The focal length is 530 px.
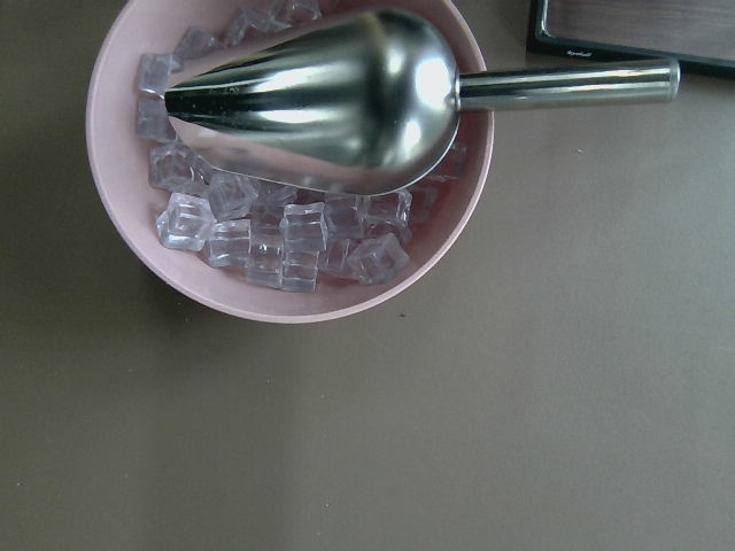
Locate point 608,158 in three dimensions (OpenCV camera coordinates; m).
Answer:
(0.163, -0.078, 0.362)

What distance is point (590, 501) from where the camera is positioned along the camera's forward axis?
35.1cm

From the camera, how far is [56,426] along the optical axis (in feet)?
1.134

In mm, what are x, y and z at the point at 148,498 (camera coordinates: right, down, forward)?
(-143, 147, 345)

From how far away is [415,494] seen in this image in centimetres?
34.9

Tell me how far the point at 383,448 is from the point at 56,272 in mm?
244

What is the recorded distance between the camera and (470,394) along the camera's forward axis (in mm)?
353

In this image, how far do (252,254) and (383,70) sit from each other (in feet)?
0.411

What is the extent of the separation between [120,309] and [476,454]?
0.254m

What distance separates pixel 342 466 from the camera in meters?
0.349

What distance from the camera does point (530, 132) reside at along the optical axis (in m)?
0.362

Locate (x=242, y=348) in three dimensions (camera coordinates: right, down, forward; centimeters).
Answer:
(-8.3, 4.9, 35.1)

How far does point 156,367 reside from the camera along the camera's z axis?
349 millimetres

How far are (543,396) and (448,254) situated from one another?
11.4 cm

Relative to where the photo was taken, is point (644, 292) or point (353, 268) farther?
point (644, 292)

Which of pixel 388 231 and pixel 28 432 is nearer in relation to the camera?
pixel 388 231

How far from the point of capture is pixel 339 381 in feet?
1.153

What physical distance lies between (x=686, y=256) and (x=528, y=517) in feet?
0.671

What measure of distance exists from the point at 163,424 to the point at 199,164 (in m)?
0.173

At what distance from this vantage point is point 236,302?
26.6 cm

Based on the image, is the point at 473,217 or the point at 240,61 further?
the point at 473,217
